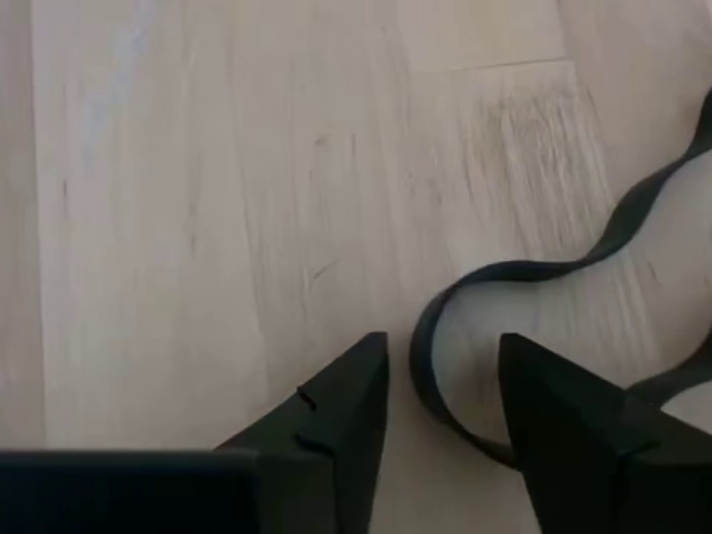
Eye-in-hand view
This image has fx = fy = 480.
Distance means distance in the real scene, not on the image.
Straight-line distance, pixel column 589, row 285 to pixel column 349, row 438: 2.8 inches.
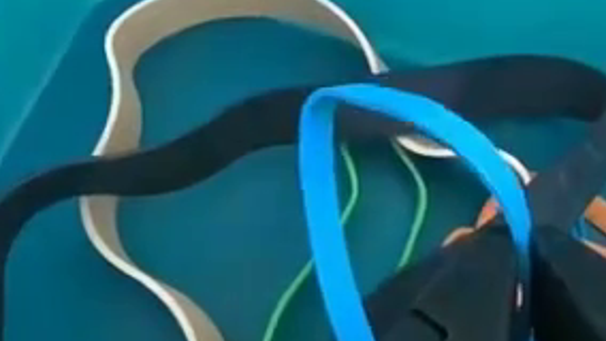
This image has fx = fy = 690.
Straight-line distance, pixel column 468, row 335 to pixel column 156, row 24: 5.4 inches.
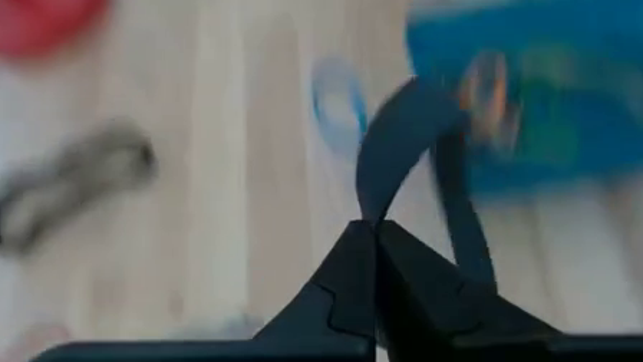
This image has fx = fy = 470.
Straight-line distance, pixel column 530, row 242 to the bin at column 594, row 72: 5.2 inches.
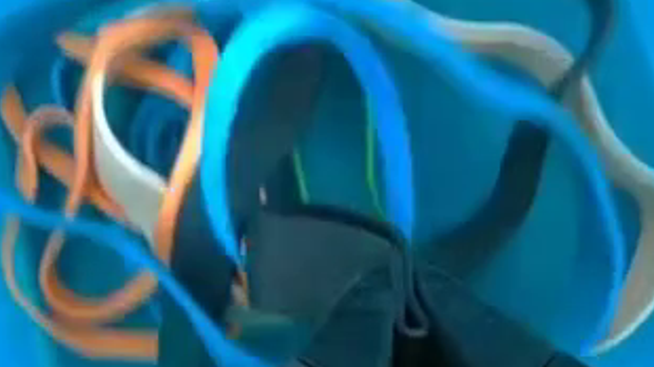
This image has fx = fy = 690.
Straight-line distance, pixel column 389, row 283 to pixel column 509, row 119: 3.4 inches.
